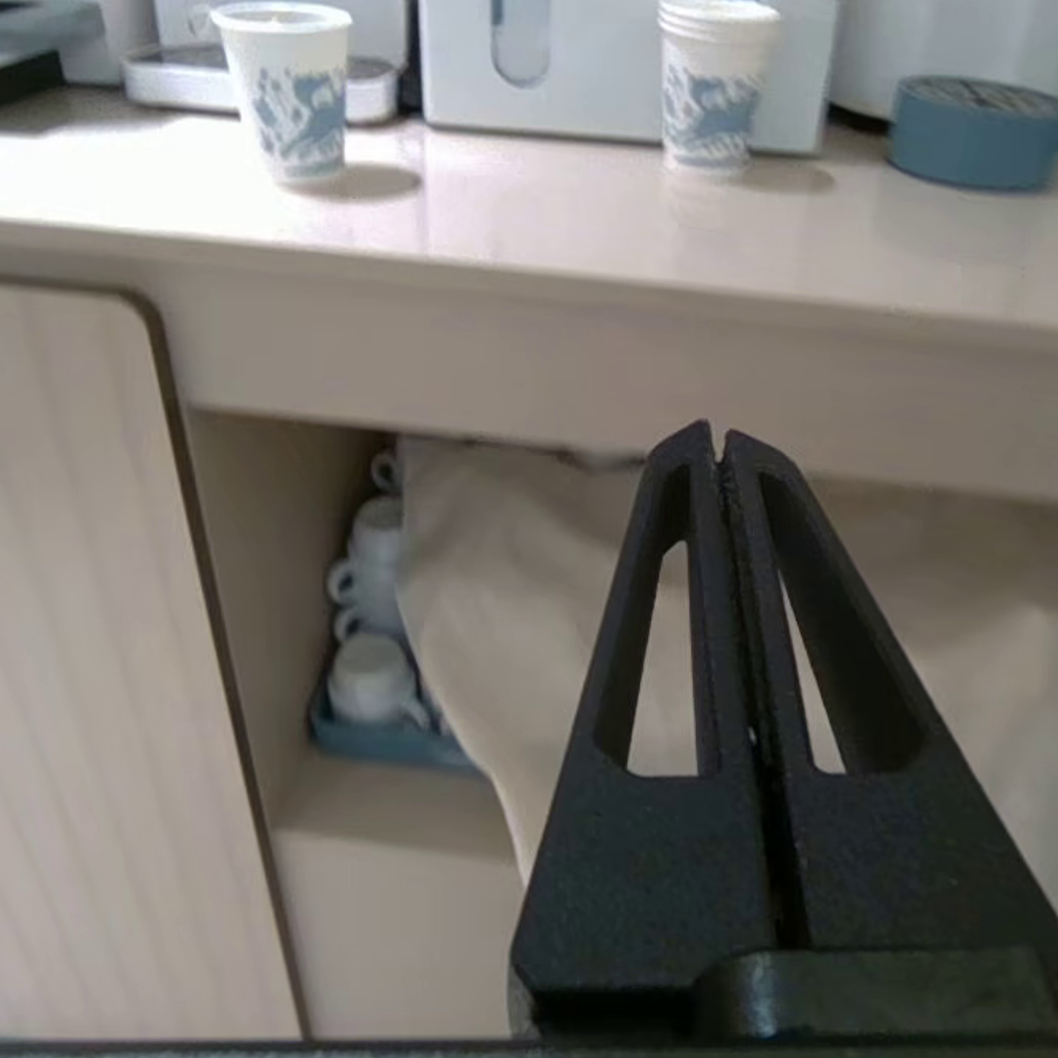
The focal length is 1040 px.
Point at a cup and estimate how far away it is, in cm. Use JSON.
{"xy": [285, 35], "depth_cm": 55.2}
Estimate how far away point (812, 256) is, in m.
0.57
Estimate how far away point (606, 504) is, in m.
0.86
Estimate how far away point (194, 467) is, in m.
0.62
